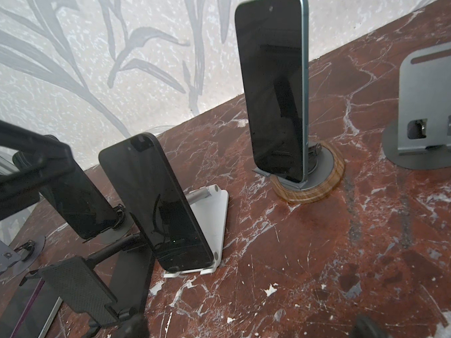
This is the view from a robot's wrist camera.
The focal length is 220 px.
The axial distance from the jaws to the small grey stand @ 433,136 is 140 mm.
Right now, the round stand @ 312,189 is 192 mm from the gripper tips.
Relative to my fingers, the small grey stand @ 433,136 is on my right.
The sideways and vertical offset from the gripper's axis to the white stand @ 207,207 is 52 mm to the left and 67 mm down.
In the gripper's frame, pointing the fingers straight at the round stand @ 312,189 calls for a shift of 78 mm to the right and 22 mm down.
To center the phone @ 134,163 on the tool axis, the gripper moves 104 mm to the left and 19 mm up.
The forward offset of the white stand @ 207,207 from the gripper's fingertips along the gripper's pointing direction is 216 mm.
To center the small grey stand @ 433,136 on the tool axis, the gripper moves 171 mm to the right and 42 mm up.
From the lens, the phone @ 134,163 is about 213 mm away.
